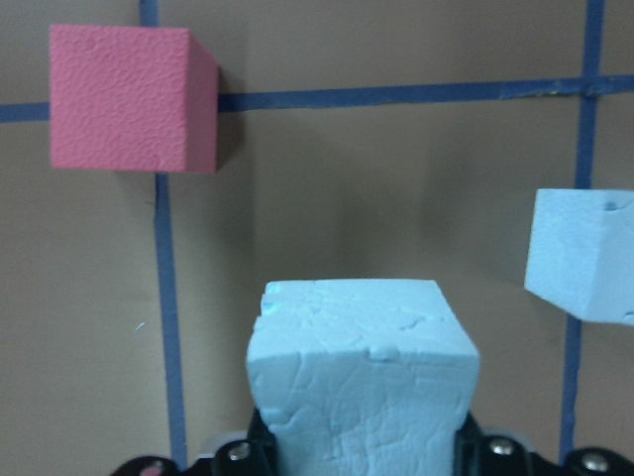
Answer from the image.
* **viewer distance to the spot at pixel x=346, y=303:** 14.1 cm
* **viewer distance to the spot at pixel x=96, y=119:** 19.7 cm
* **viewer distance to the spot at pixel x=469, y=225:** 26.5 cm
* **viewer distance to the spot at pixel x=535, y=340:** 27.4 cm
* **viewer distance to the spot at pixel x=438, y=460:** 12.0 cm
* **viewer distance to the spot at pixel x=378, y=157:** 26.0 cm
